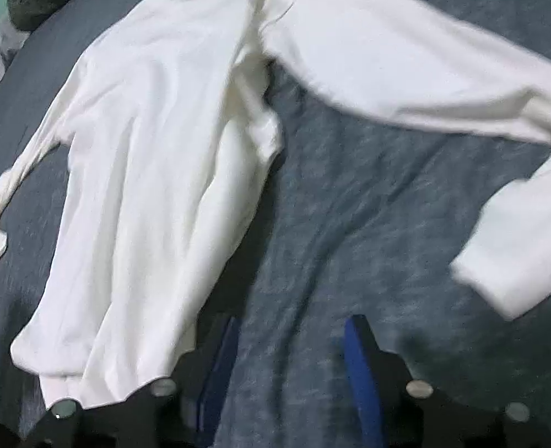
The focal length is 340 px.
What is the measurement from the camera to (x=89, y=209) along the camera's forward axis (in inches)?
11.81

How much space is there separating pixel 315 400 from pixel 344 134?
0.603 ft

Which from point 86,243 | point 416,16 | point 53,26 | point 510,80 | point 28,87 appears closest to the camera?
point 510,80

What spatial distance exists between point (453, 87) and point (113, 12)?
2.120 feet

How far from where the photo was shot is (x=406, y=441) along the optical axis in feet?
0.20

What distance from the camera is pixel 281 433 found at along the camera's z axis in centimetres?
17.8

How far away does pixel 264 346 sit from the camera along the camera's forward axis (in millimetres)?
204

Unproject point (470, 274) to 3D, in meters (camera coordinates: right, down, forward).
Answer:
(0.101, 0.025, 0.154)

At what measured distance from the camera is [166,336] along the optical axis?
18.4cm

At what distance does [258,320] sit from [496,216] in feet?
0.52

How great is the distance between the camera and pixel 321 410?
0.574 feet

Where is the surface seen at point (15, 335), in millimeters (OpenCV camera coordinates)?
(-336, 135, 320)

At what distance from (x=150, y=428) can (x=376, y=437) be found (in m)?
0.05

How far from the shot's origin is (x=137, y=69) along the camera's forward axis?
1.137 feet

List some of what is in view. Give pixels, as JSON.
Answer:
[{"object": "shirt", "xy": [160, 125]}]

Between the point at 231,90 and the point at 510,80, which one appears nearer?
the point at 510,80

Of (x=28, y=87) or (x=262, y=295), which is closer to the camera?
(x=262, y=295)

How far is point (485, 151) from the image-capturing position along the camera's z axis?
19.4 cm
